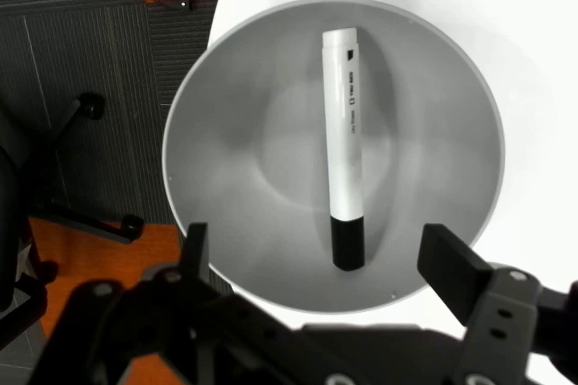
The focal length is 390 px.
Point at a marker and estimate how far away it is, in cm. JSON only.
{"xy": [341, 48], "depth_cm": 20.0}
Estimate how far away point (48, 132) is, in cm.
104.4
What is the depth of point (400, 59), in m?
0.21
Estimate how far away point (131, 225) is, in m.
1.15
